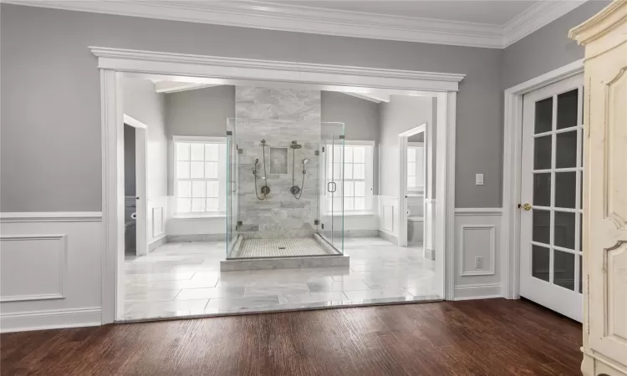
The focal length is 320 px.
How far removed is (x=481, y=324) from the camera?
2.46m

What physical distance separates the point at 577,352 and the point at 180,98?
6223 mm

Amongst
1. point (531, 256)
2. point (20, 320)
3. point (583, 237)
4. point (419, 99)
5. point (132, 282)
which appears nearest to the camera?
point (583, 237)

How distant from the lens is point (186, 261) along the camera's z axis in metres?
4.43

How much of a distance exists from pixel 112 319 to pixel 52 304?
17.0 inches

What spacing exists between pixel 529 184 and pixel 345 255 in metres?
2.32

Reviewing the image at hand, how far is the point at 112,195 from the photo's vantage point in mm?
2469

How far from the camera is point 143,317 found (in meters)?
2.52

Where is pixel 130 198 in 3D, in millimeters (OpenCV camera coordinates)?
(-2995, 171, 5273)

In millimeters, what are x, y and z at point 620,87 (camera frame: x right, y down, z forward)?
(1462, -479, 1530)

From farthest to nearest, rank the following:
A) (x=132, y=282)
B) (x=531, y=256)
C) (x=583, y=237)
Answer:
(x=132, y=282) → (x=531, y=256) → (x=583, y=237)

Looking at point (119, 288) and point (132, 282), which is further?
point (132, 282)

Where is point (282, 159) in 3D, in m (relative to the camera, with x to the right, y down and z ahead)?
(-0.54, -0.51, 5.68)

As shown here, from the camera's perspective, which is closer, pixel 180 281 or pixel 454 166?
pixel 454 166

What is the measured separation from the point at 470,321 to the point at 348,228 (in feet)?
12.8

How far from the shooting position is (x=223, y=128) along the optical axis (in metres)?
6.04

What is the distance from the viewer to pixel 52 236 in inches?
93.7

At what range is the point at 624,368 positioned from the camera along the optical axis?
5.01 ft

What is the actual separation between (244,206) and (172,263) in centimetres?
157

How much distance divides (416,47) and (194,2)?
191 cm

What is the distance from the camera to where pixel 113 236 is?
2480 millimetres

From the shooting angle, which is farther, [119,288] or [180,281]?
[180,281]

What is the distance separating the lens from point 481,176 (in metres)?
3.01
